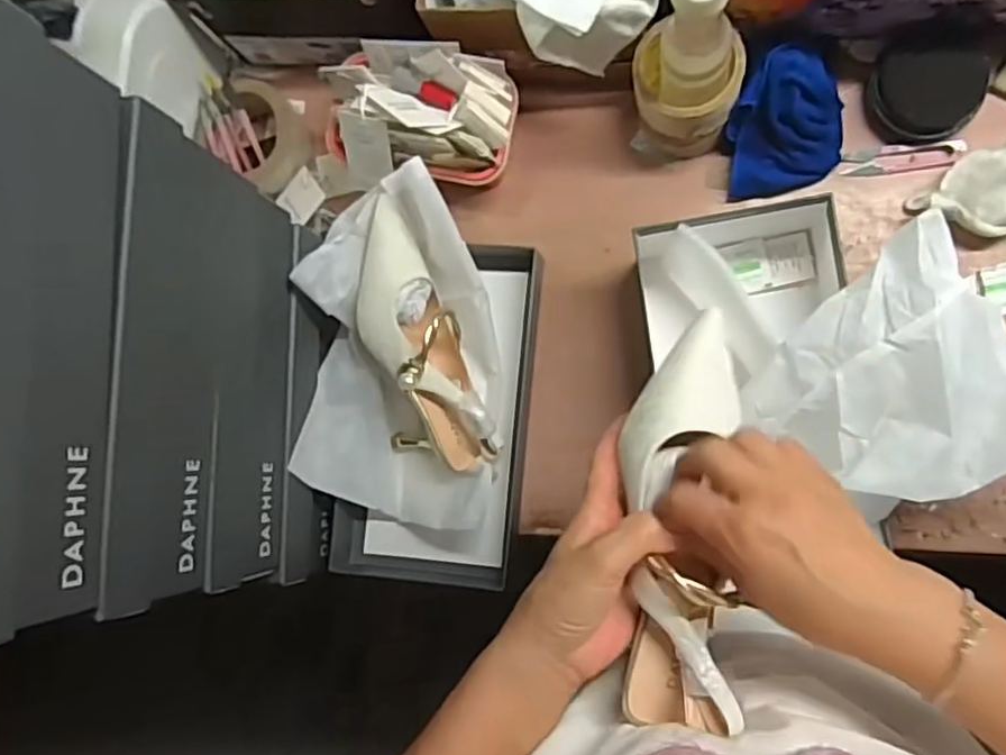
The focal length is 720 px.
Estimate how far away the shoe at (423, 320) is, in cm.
63.9
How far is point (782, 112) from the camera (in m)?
0.59
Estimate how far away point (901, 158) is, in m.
0.63
